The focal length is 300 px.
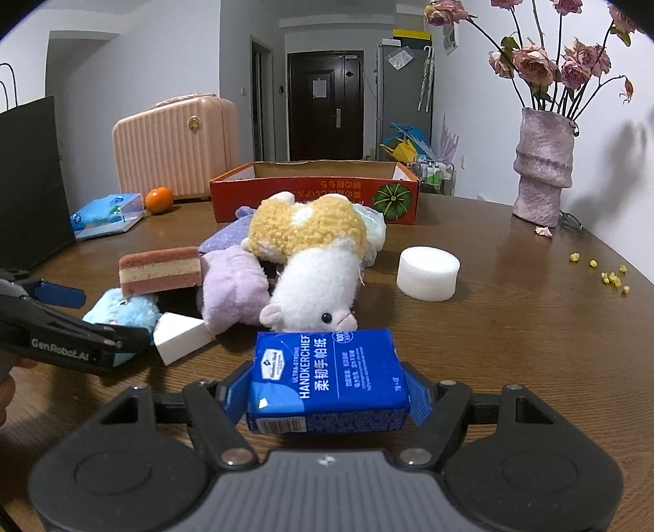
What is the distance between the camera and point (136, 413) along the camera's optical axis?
0.07 metres

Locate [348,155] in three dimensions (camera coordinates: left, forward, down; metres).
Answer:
(-0.311, 4.418, -2.186)

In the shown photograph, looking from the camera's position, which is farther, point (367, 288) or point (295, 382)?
point (367, 288)

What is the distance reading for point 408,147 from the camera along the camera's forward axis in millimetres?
2346

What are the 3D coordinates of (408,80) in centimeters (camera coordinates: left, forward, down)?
(-77.5, 231.9, -205.4)

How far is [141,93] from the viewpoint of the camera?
217.4cm

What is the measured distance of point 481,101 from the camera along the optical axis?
1224 mm

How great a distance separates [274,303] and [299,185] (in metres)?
0.28

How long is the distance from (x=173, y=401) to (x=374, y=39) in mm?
5016

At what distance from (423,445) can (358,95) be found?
489.4cm

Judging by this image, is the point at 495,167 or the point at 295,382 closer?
the point at 295,382

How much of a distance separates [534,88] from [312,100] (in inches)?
177.44

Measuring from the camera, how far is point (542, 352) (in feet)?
0.67

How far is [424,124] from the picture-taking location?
2540mm

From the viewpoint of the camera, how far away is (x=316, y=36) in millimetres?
3339

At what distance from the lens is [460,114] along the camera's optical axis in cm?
159.7

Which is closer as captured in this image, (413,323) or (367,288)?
(413,323)
